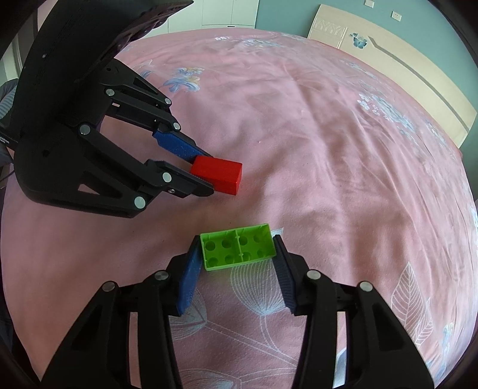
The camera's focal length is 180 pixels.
**Question:** Does the green toy brick seen at (x=248, y=245) have a width below 1.5 inches? (Y/N)
**Answer:** Y

**Question:** Is the red block seen at (x=223, y=173) too wide to fit between gripper fingers opened all the way to 0.37 inches? (Y/N)
**Answer:** Y

**Question:** Tell me if the red block seen at (x=223, y=173) is up or down from the green toy brick seen at (x=248, y=245) in this photo.
**Answer:** up

